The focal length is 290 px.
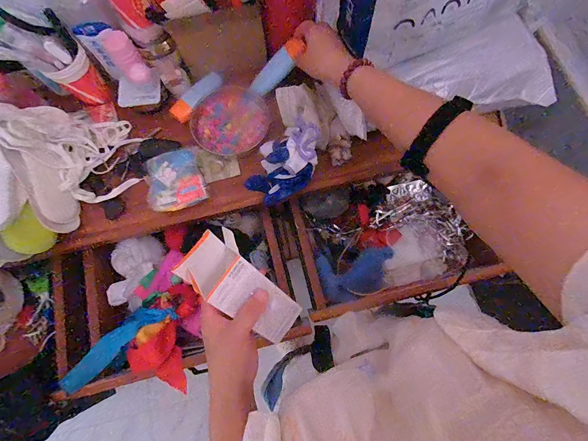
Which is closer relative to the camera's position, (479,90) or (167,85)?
(479,90)

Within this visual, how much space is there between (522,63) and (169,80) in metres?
0.58

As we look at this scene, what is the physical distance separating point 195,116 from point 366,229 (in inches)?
15.19

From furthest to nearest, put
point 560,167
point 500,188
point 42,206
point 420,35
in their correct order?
point 42,206 → point 420,35 → point 500,188 → point 560,167

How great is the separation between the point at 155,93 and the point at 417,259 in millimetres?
581

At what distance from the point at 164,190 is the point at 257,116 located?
209mm

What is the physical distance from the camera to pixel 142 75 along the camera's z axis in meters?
0.49

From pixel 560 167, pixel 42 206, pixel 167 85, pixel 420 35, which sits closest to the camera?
pixel 560 167

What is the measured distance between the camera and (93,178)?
0.49 metres

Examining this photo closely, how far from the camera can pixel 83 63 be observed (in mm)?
498

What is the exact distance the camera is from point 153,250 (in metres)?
0.56

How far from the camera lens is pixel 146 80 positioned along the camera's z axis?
498 mm

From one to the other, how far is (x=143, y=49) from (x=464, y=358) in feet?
1.99

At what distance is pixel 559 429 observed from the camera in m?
0.17

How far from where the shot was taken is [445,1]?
1.267ft

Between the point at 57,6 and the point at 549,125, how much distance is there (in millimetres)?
795

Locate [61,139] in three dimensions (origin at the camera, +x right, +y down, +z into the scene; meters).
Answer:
(-0.376, -0.131, 0.469)

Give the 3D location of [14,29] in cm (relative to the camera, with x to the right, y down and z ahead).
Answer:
(-40.6, -27.8, 42.1)

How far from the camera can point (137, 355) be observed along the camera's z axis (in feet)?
1.52

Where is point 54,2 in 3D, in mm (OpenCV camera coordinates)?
(-343, -312, 414)

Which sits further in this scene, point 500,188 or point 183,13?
point 183,13

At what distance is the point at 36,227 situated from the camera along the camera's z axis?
0.43m
